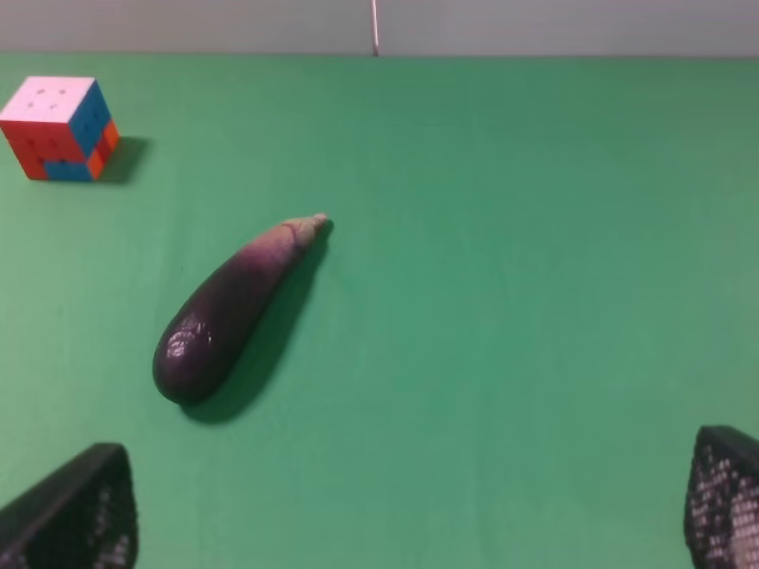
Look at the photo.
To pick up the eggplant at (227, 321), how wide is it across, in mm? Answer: About 41 millimetres.
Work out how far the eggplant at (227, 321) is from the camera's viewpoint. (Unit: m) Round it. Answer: That's 0.41 metres.
